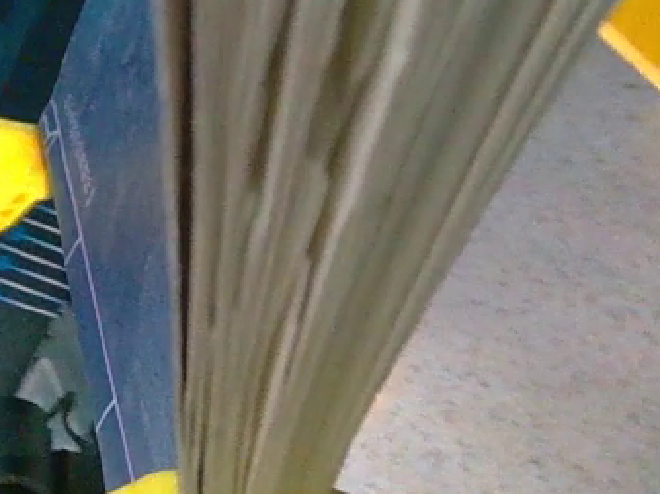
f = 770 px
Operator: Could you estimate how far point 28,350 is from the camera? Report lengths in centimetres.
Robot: 83.0cm.
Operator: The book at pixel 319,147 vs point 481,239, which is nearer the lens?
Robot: The book at pixel 319,147.
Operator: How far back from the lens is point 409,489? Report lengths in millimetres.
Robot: 402mm.
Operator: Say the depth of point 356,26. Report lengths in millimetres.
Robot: 45mm.
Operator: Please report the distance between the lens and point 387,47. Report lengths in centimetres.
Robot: 4.5cm.
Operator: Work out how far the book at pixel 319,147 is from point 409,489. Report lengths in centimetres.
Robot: 38.0cm.
